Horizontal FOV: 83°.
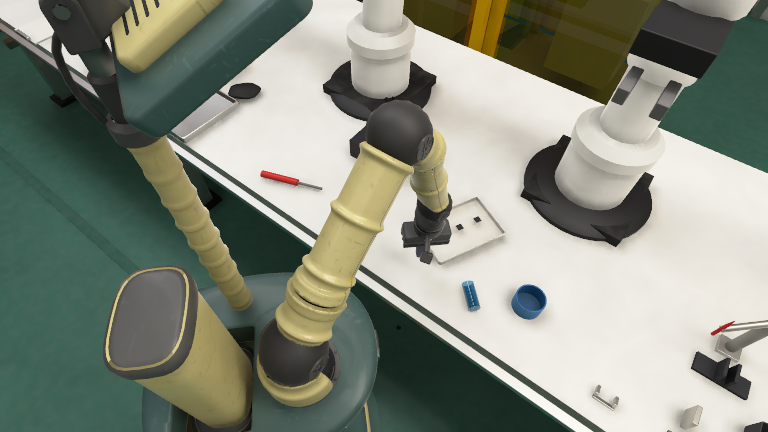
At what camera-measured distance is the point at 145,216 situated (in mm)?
2202

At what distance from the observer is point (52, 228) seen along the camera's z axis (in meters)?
2.150

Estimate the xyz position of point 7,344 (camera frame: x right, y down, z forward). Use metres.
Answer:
(-1.570, 0.536, 1.812)

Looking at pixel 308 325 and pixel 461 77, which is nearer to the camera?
pixel 308 325

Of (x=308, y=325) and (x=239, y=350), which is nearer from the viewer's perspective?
(x=308, y=325)

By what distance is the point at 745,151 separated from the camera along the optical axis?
2.539 meters

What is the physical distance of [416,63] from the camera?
67.45 inches

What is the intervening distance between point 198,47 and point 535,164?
119.6 centimetres

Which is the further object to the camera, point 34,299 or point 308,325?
point 34,299

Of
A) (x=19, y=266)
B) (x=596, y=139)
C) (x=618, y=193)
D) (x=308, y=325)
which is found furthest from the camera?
(x=19, y=266)

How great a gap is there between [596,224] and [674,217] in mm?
271

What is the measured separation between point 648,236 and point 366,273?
32.23 inches

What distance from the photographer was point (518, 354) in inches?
41.22

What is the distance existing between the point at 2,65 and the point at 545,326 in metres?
3.687

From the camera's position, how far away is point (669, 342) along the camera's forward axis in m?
1.070

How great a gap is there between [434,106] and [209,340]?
1180mm

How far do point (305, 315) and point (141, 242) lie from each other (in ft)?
5.928

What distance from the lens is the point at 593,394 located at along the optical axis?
3.250 ft

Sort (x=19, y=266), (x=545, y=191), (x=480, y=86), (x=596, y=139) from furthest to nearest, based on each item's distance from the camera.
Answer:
(x=19, y=266)
(x=480, y=86)
(x=545, y=191)
(x=596, y=139)

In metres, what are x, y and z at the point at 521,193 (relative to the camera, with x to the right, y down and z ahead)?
(0.417, -0.068, 1.318)

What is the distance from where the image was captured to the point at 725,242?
1.245 metres

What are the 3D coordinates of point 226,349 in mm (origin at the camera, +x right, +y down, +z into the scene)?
(-258, 219, 712)

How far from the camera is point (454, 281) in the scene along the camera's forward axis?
1.158 metres
